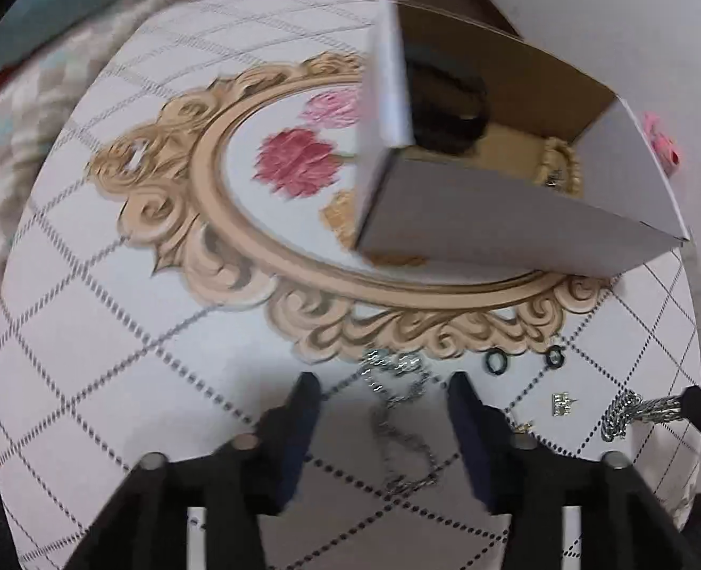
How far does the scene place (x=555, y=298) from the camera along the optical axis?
16.0cm

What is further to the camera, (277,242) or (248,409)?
(277,242)

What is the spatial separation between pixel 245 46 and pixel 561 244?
9.85 inches

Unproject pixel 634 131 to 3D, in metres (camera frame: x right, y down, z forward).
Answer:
(0.183, -0.105, 0.136)

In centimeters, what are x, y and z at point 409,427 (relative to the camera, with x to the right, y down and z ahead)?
(2.5, 6.1, 12.9)

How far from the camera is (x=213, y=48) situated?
0.610 feet

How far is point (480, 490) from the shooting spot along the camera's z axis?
0.069 meters

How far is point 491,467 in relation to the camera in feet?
0.217

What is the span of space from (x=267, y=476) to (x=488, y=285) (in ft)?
0.441

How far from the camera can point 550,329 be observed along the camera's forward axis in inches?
6.07

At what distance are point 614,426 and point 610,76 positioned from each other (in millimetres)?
1071

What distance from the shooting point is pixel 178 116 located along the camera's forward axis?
0.529ft

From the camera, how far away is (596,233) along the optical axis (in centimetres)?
11.5

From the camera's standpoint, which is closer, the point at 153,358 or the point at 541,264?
the point at 153,358

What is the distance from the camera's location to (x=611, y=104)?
0.150m

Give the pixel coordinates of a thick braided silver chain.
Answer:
(629, 411)

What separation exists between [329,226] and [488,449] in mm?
116
